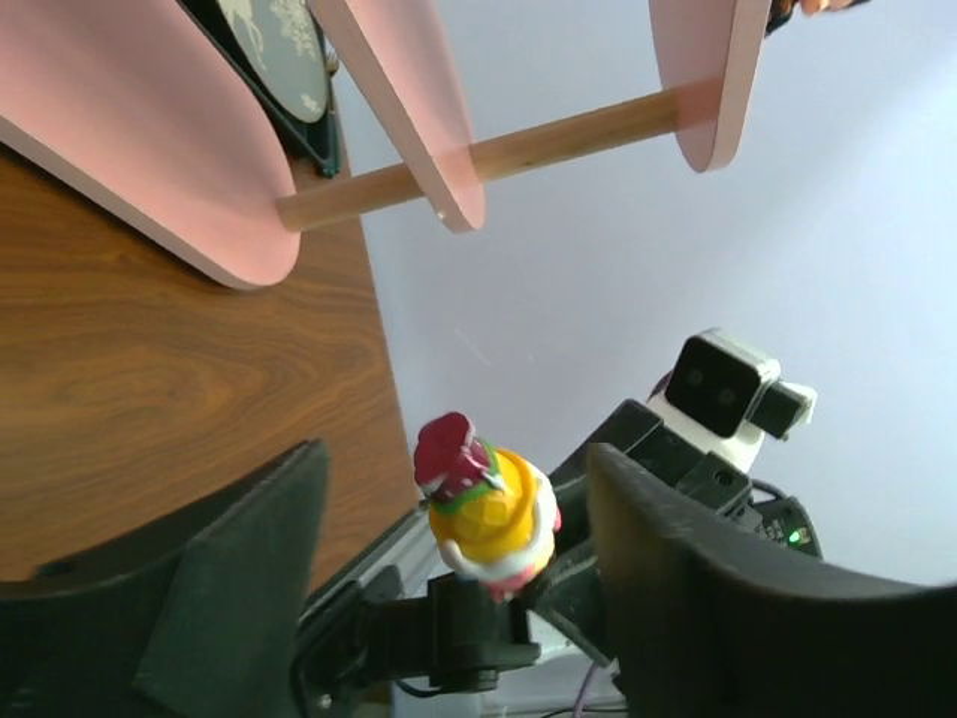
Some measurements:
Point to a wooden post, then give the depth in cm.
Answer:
column 494, row 150, 44cm
